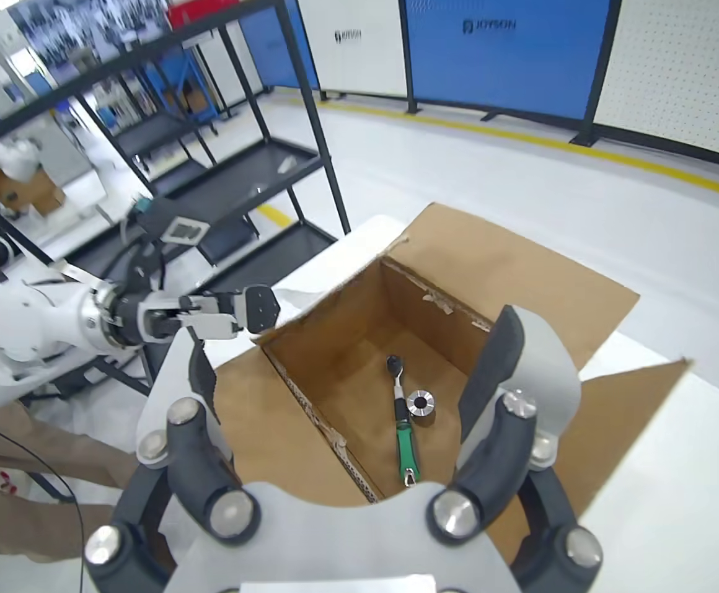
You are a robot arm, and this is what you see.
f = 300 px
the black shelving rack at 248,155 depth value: 88 cm
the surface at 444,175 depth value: 195 cm
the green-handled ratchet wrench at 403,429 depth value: 43 cm
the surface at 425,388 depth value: 47 cm
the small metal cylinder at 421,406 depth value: 45 cm
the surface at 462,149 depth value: 213 cm
